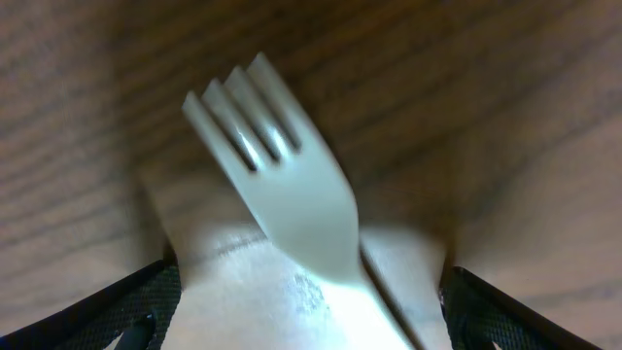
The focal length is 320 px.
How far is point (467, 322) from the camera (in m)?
0.082
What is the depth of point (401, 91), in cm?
7.7
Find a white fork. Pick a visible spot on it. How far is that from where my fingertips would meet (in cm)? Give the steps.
Where the fingertips would meet: at (307, 289), depth ≈ 9.5 cm
White fork: at (247, 116), depth ≈ 7.9 cm
Forward = object depth - fingertip depth = 7.9 - 9.5 = -1.6 cm
Right of the fingertips ≈ -1.5 cm
Down from the fingertips ≈ -4.9 cm
Total distance = √(forward² + right² + down²) = √((-1.6)² + (-1.5)² + (-4.9)²) = 5.4 cm
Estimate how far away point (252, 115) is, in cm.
7.9
